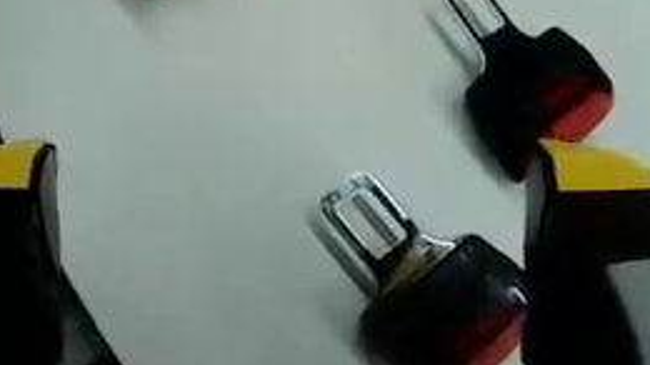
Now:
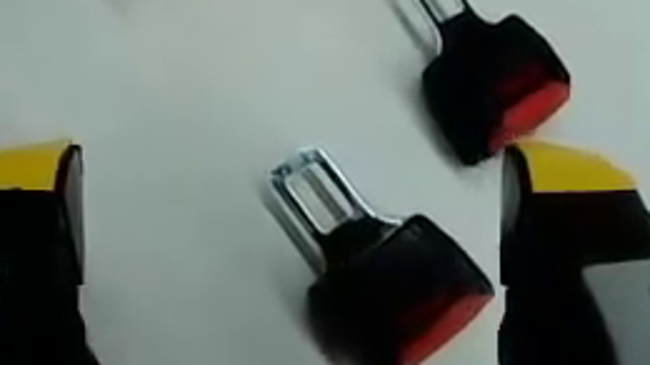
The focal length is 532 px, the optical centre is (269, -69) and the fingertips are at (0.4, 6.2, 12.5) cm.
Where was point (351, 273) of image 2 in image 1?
[404, 297]
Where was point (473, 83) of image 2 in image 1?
[517, 98]
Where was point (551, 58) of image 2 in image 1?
[593, 68]
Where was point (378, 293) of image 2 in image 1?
[432, 315]
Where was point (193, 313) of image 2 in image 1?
[242, 343]
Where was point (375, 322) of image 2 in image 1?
[430, 344]
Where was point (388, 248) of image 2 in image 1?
[442, 270]
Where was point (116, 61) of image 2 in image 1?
[152, 89]
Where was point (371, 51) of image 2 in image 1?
[413, 70]
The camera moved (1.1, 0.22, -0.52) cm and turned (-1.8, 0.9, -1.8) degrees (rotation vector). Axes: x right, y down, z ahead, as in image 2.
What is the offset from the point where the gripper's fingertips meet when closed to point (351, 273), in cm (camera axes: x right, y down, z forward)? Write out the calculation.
In image 1: (404, 297)
Lens distortion: too large to triangulate
Depth by eye: about 13.8 cm
Right of the camera: about 2.5 cm
Down from the camera: about 10.5 cm
Offset = (right, down, depth) - fingertips = (2.5, 10.5, 13.8) - (0.4, 6.2, 12.5) = (2.1, 4.3, 1.3) cm
Between the fingers? no
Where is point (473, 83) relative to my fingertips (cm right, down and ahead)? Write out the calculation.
In image 1: (517, 98)
Lens distortion: too large to triangulate
Depth by eye: about 18.3 cm
Right of the camera: about 7.6 cm
Down from the camera: about 5.7 cm
Offset = (right, down, depth) - fingertips = (7.6, 5.7, 18.3) - (0.4, 6.2, 12.5) = (7.2, -0.5, 5.8) cm
Between the fingers? no
